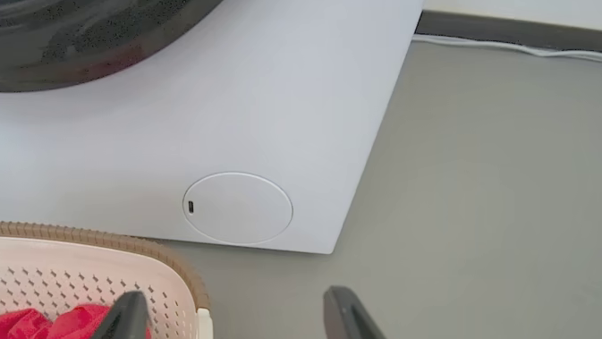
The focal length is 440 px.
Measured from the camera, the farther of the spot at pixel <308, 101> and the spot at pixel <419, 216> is the spot at pixel <419, 216>.
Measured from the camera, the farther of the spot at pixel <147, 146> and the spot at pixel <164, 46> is the spot at pixel <147, 146>.
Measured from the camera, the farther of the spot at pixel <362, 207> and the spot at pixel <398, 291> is the spot at pixel <362, 207>.
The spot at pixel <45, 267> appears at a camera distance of 36.6 cm.
